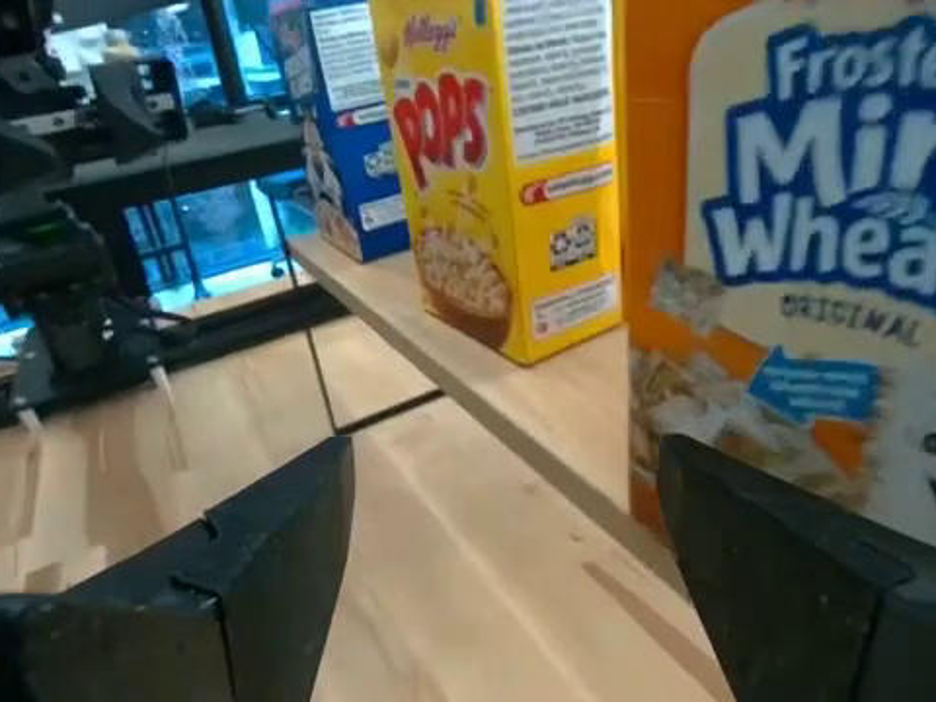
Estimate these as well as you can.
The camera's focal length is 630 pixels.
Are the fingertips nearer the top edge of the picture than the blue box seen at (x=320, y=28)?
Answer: no
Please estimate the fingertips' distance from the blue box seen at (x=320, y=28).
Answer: 24 centimeters
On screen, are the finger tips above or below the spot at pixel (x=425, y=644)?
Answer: above
